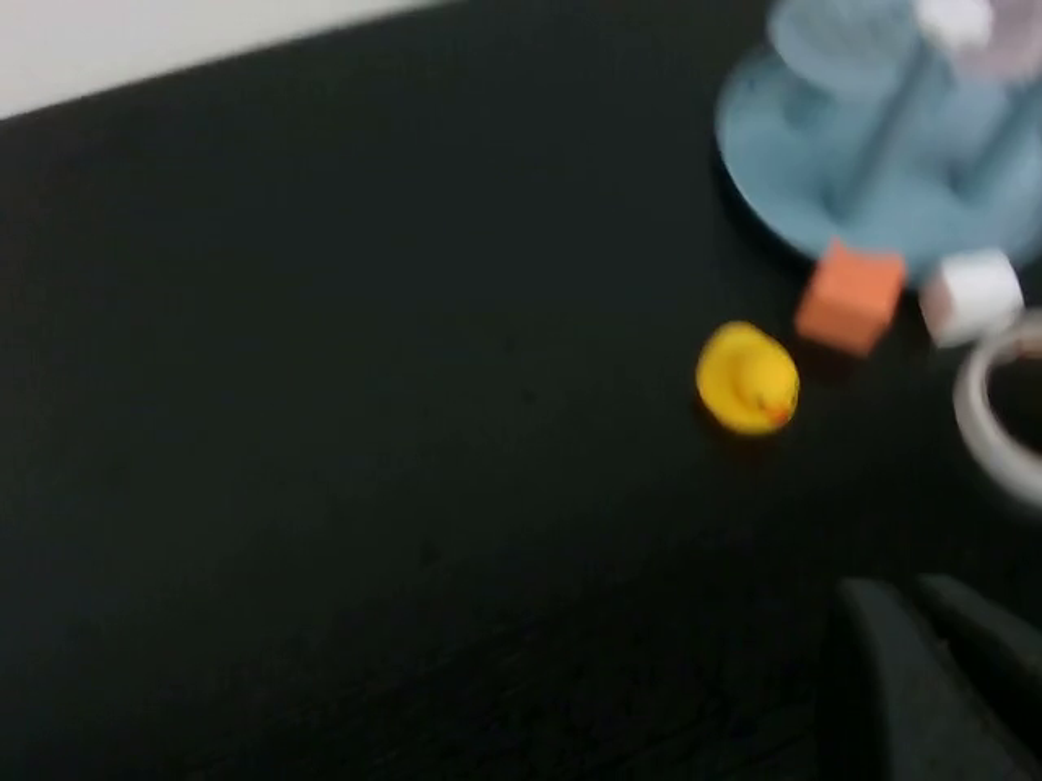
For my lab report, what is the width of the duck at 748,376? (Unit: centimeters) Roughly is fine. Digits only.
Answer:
6
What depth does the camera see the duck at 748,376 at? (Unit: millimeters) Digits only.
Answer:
470
